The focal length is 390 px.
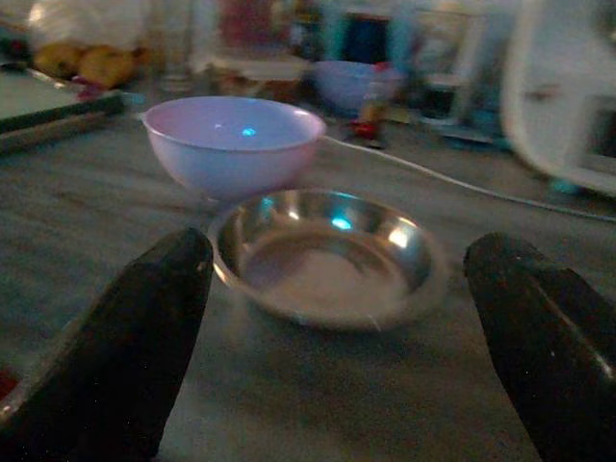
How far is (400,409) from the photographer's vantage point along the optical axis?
0.160 m

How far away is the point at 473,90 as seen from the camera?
1.906 feet

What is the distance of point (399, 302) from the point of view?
0.208 metres

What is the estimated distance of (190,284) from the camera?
8.2 cm

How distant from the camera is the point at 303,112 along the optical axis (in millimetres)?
344

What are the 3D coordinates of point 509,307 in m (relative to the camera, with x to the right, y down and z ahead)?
(0.040, 0.016, 0.077)

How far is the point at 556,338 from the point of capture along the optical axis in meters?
0.064

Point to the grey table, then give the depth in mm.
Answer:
(87, 193), 313 mm

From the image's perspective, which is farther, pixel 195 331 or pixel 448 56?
pixel 448 56

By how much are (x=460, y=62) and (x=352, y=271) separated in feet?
1.615

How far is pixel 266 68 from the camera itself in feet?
1.684

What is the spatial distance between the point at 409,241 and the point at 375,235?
2.4cm

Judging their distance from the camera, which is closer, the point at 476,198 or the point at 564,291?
the point at 564,291

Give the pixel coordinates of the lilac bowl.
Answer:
[235,142]

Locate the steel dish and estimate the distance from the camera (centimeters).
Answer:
(327, 254), 24.8 centimeters

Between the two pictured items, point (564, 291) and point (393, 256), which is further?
point (393, 256)

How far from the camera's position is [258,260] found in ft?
0.778

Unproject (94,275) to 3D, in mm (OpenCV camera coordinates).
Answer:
(-122, 29, 224)

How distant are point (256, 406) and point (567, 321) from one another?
0.416ft

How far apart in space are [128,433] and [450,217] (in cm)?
30.7
